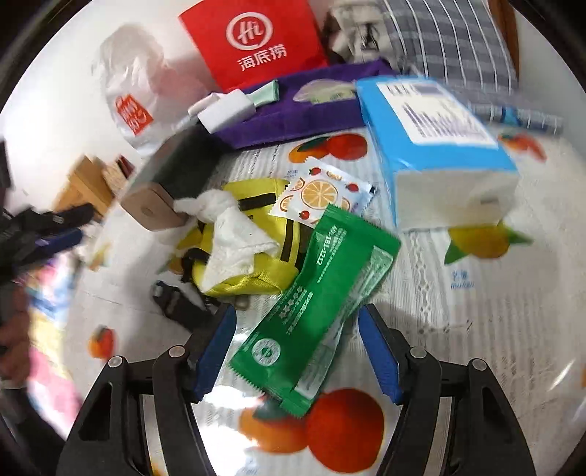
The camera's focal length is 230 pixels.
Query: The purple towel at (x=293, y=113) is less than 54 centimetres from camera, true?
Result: Yes
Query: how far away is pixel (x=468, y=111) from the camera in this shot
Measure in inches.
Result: Looks like 4.3 inches.
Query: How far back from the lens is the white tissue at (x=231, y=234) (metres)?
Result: About 0.129 metres.
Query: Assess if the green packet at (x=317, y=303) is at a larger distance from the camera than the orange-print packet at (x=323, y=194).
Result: No
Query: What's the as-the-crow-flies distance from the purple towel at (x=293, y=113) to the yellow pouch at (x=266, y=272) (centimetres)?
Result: I get 19.3 centimetres.
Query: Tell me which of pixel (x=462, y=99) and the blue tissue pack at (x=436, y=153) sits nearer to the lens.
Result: Closer: the blue tissue pack at (x=436, y=153)
